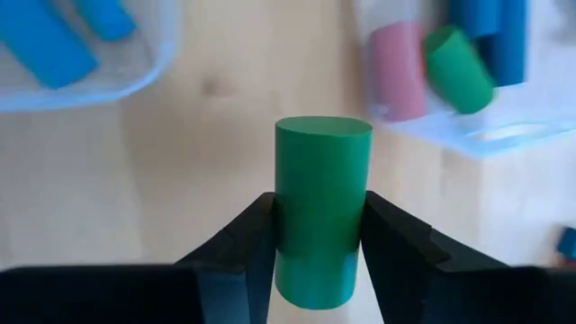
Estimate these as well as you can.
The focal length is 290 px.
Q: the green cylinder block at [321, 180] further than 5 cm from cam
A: yes
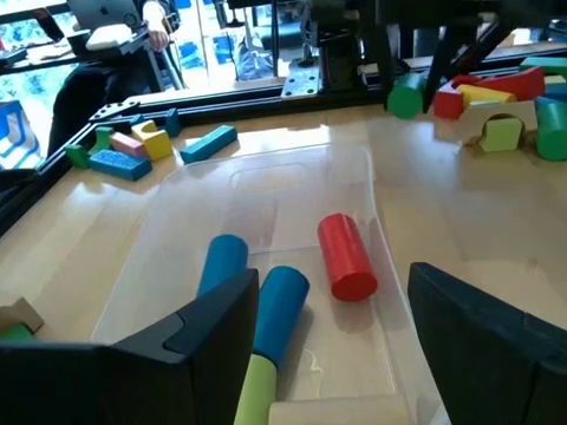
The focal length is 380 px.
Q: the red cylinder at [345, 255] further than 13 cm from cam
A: yes
